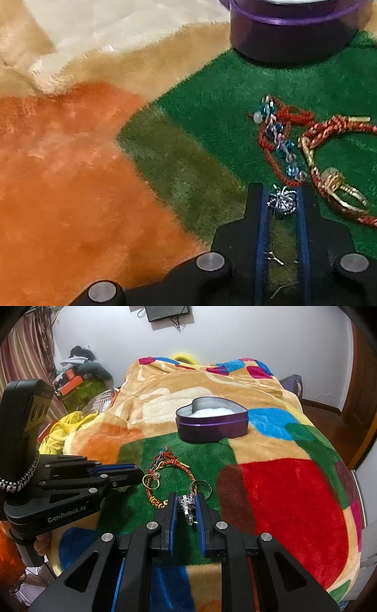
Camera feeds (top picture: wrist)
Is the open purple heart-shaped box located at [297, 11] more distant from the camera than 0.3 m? no
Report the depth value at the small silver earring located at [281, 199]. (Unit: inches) 5.1 in
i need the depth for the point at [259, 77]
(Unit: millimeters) 169 mm
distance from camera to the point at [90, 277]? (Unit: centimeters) 9.7 cm
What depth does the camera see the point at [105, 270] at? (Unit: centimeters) 10.0 cm
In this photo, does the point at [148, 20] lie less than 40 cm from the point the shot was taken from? yes
